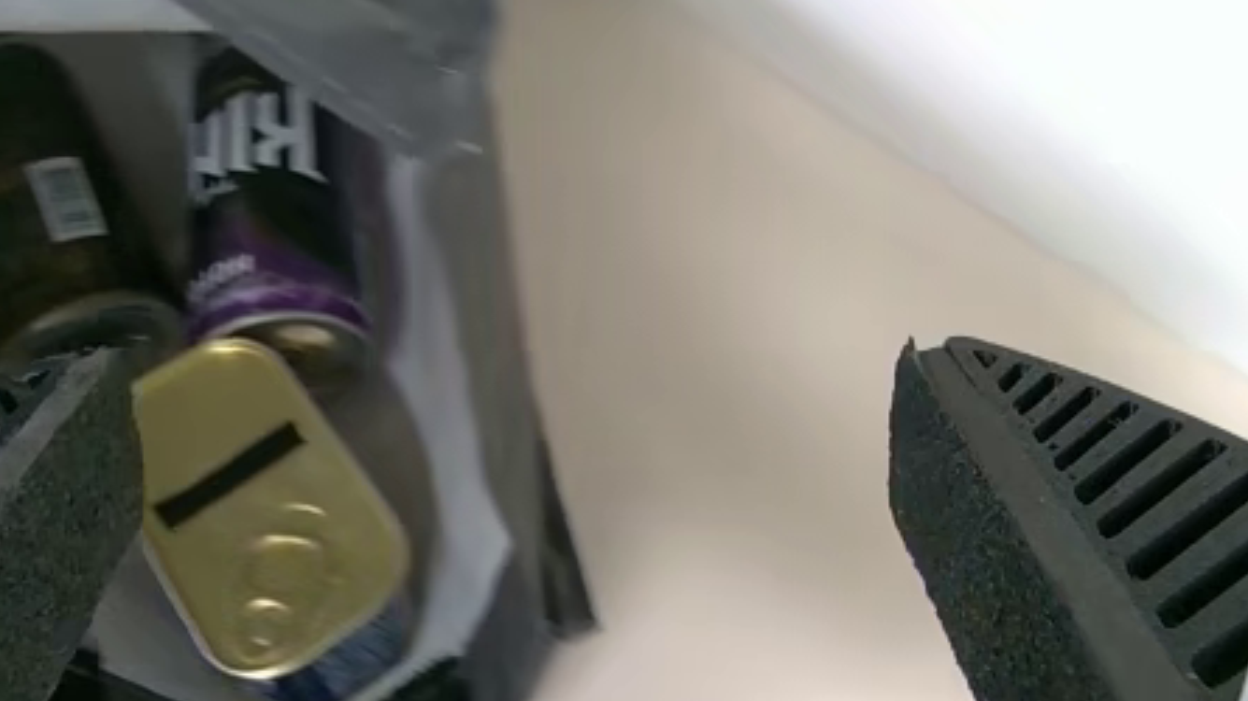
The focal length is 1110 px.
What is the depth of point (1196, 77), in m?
0.304
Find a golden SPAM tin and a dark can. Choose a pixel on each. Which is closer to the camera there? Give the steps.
Golden SPAM tin: at (276, 545), depth ≈ 28.7 cm
Dark can: at (26, 228), depth ≈ 32.1 cm
Compare the depths: 28.7 < 32.1
Closer: golden SPAM tin
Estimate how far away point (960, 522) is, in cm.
9.6
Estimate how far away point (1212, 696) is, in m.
0.067
